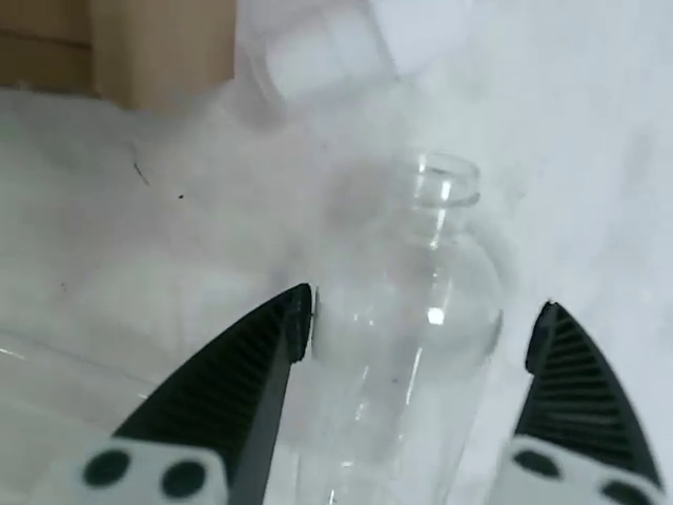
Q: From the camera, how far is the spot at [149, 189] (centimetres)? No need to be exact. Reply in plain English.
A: The distance between the lens and the spot at [149, 189] is 13 centimetres.
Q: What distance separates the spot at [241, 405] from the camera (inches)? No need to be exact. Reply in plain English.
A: The depth of the spot at [241, 405] is 4 inches.
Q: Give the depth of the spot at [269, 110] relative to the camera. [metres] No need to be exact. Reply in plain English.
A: From where the picture was taken, the spot at [269, 110] is about 0.12 metres away.
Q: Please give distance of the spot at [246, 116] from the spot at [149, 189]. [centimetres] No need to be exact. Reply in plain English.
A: Taking depth into account, the spot at [246, 116] and the spot at [149, 189] are 3 centimetres apart.
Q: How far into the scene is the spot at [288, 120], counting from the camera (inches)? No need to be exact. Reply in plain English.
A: The range from the camera to the spot at [288, 120] is 5 inches.
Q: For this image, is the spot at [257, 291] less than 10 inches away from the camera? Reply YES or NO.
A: YES
